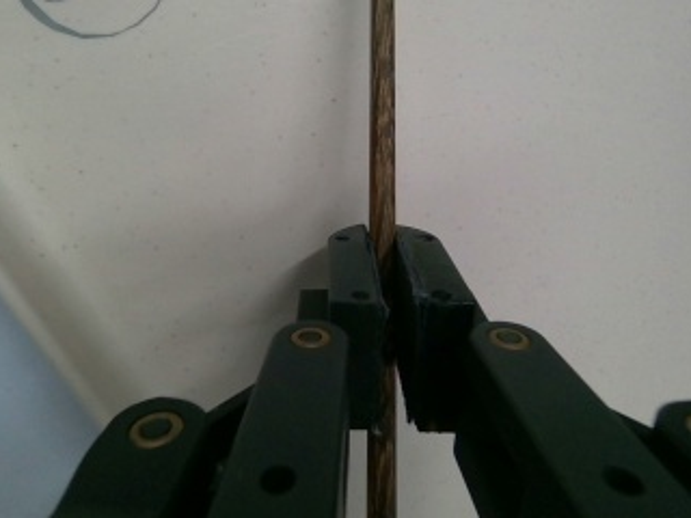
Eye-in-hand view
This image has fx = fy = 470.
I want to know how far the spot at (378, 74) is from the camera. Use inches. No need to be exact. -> I'd say 4 inches.
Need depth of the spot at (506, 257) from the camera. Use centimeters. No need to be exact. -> Approximately 13 centimeters.
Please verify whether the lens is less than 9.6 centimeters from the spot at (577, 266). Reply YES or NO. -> NO
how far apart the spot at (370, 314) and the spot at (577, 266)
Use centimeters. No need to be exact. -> 10 centimeters
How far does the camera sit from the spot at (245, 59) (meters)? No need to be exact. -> It's roughly 0.10 meters from the lens.
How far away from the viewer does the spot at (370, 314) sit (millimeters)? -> Maybe 76 millimeters.
